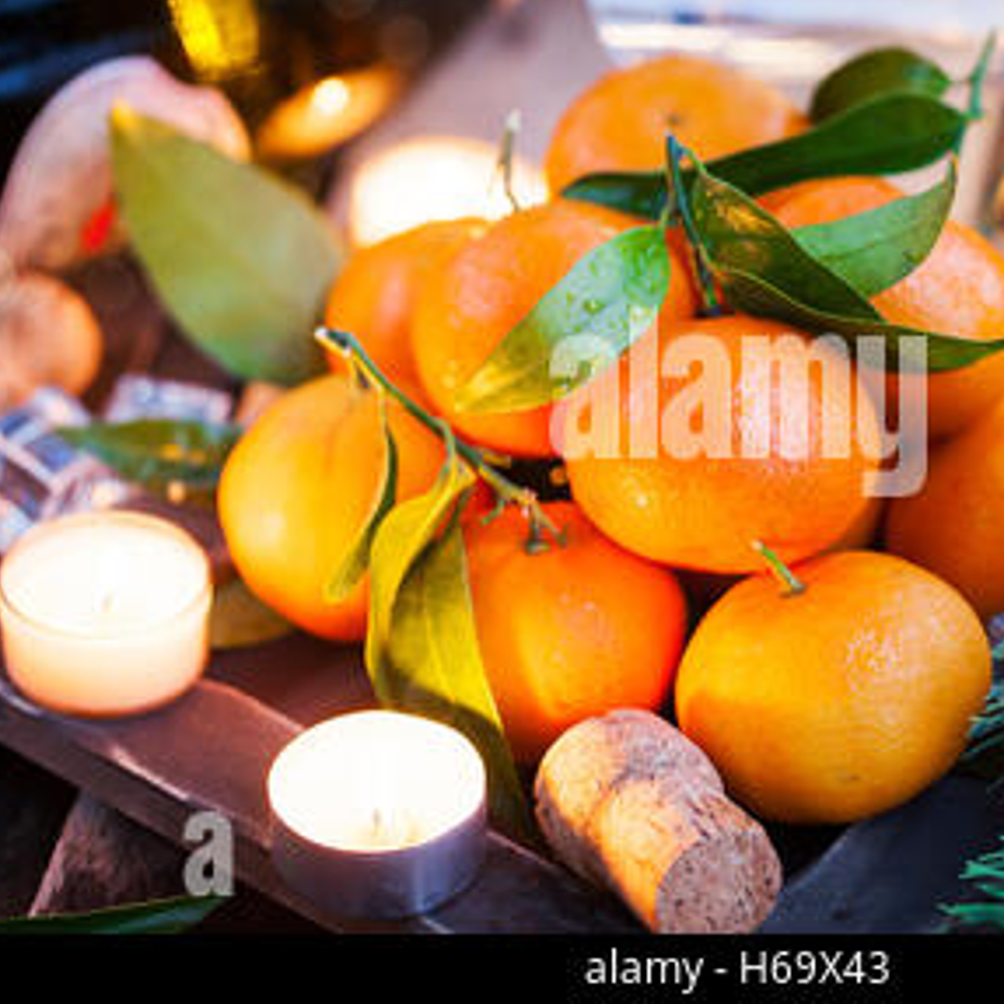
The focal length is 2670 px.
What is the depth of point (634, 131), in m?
0.535
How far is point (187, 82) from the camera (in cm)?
69.4
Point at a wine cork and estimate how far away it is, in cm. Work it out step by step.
Position in the image: (655, 827)
Endpoints: (557, 739), (764, 918)
Size in pixels = √((764 - 557)² + (918 - 739)²) = 274 px
Actual size ≈ 4.6 cm
Distance = focal length · actual size / size in pixels = 2670 · 4.6 / 274 = 44.8 cm
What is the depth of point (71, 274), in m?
0.684
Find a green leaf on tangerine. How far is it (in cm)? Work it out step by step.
Position in the image: (806, 155)
Endpoints: (568, 197), (967, 120)
Size in pixels = √((967 - 568)² + (197 - 120)²) = 406 px
Actual size ≈ 7.9 cm
Distance = focal length · actual size / size in pixels = 2670 · 7.9 / 406 = 52.0 cm
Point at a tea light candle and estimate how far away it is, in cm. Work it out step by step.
Position in the image: (379, 813)
Endpoints: (274, 823), (484, 802)
Size in pixels = √((484 - 274)² + (823 - 802)²) = 211 px
Actual size ≈ 3.7 cm
Distance = focal length · actual size / size in pixels = 2670 · 3.7 / 211 = 46.8 cm
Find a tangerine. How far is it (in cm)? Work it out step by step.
Position in the image: (722, 446)
Endpoints: (564, 456), (879, 435)
Size in pixels = √((879 - 564)² + (456 - 435)²) = 316 px
Actual size ≈ 5.5 cm
Distance = focal length · actual size / size in pixels = 2670 · 5.5 / 316 = 46.5 cm
